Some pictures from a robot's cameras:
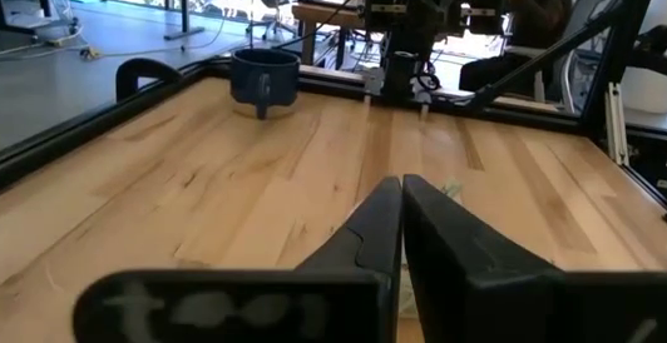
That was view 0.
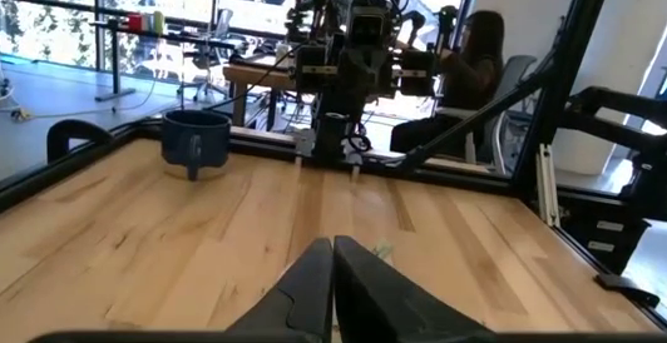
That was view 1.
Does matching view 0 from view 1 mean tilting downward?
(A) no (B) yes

B

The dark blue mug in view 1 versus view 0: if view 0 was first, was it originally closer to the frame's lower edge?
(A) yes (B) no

B

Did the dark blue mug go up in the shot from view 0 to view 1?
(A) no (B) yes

A

